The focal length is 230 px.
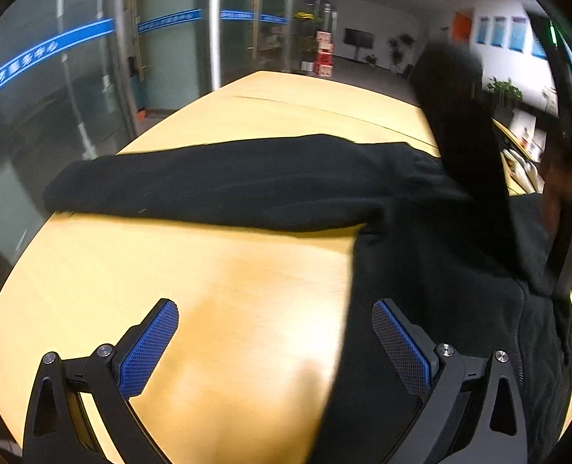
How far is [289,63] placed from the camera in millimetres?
3517

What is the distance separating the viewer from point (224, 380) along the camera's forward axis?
5.43 inches

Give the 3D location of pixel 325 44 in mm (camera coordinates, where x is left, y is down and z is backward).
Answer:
(-878, -3915, -3683)

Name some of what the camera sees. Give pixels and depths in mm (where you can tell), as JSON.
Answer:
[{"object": "dark band", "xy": [464, 143]}, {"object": "yellow wooden table", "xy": [248, 305], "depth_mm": 178}, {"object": "black fleece jacket", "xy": [456, 286], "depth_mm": 189}]

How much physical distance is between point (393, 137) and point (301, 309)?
400 mm

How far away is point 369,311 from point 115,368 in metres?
0.180

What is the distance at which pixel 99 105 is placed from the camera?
88.2 centimetres

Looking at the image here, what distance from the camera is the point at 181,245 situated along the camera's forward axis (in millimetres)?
209

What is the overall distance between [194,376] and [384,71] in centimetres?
735.7

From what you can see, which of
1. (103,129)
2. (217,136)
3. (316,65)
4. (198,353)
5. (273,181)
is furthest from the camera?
(316,65)

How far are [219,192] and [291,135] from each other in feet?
0.602

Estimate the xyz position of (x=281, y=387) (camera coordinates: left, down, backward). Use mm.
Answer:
(2, 110, -139)

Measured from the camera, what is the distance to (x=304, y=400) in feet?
0.437

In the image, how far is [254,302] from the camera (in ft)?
0.594

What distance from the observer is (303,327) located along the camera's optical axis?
17.0cm

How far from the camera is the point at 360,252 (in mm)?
218

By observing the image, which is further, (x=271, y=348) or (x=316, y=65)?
(x=316, y=65)

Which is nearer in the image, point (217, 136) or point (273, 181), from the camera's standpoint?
point (273, 181)
